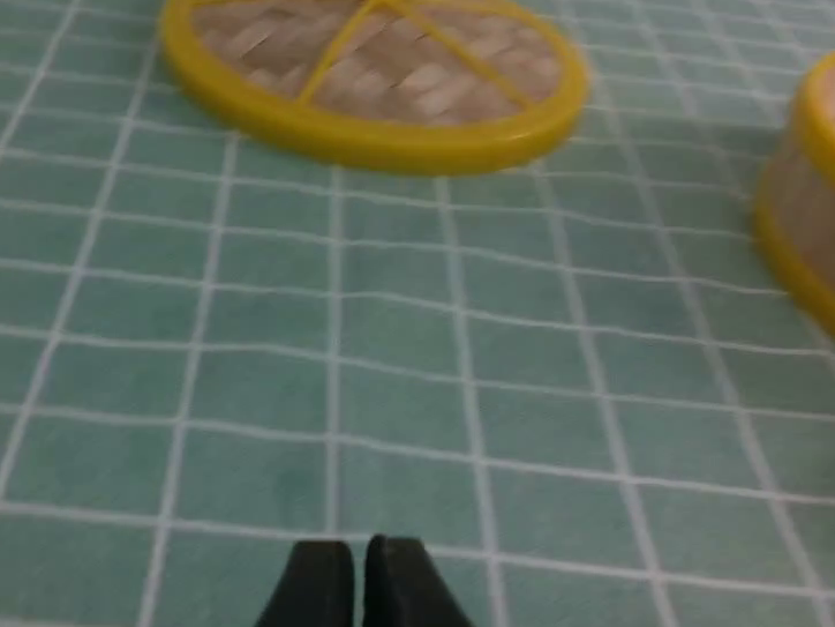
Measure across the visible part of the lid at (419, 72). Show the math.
Actual size ≈ 20.9 cm
Edge pixels: (165, 36), (582, 96)
Size in the image = √((582 − 165)² + (96 − 36)²) = 421 px
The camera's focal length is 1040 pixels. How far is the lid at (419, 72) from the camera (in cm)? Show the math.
Depth = focal length × actual size / size in the image = 1040 × 20.9 / 421 = 51.6 cm
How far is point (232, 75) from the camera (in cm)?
48.9
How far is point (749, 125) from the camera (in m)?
0.562
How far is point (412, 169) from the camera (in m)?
0.475
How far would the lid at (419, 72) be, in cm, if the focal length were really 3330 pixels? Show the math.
Depth = focal length × actual size / size in the image = 3330 × 20.9 / 421 = 165.3 cm
